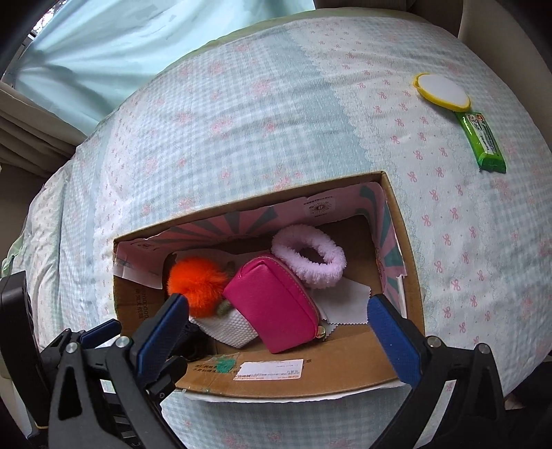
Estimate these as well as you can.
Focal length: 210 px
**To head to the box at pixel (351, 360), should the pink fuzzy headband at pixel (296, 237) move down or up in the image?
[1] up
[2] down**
[2]

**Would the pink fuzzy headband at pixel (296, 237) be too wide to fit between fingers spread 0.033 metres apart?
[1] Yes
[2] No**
[1]

